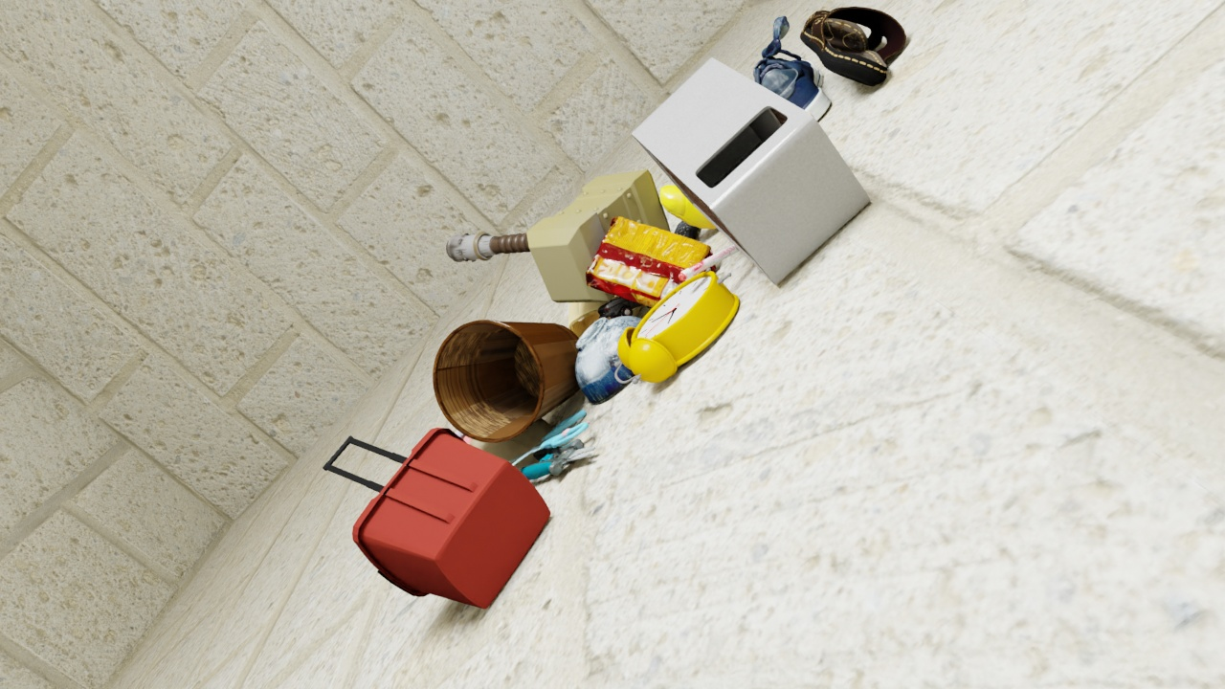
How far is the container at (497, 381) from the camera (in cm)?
101.0
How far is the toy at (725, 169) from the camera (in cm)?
108.4
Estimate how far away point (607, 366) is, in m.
0.967
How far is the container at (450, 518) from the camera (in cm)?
85.1
